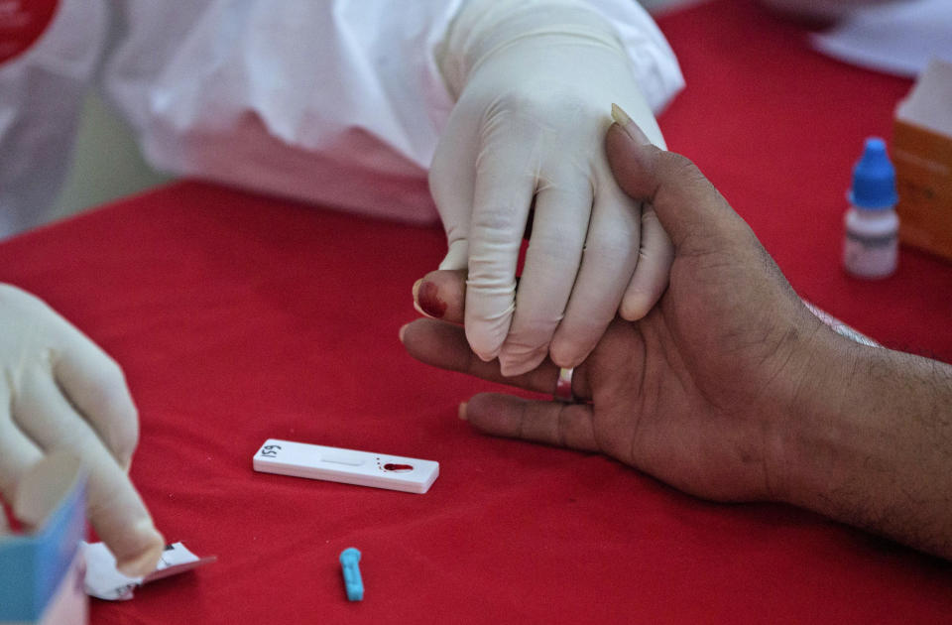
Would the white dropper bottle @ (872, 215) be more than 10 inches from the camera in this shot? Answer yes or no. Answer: Yes
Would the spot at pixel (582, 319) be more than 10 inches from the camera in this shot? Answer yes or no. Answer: Yes
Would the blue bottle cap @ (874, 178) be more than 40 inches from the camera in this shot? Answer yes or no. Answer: No
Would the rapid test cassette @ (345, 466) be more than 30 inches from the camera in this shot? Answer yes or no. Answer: No
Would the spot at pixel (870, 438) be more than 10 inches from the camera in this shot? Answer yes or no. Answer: Yes
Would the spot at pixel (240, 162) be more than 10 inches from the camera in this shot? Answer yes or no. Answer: Yes
